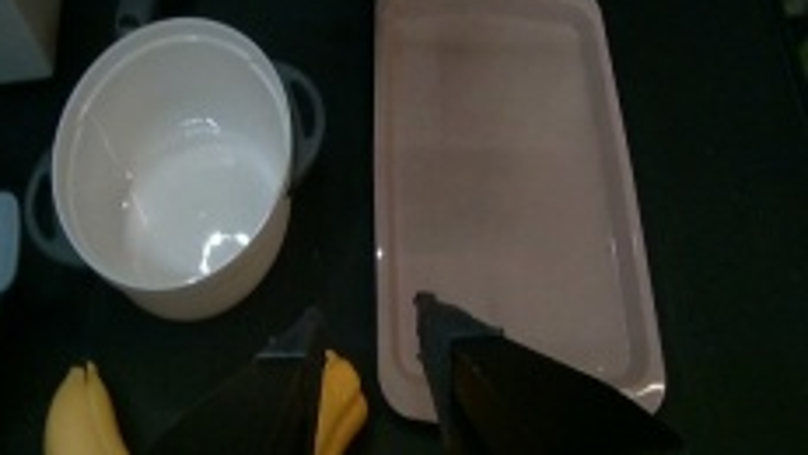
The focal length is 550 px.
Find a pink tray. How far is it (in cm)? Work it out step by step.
Pixel: (505, 187)
Opposite edges: (377, 199), (632, 191)
Apparent size = sqrt((632 - 377)**2 + (199 - 191)**2) = 255 px
True size ~ 15.3 cm
Depth = focal length * true size / apparent size = 550 * 15.3 / 255 = 33.0 cm
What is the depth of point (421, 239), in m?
0.320
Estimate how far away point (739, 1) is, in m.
0.385
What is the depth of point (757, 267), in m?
0.323
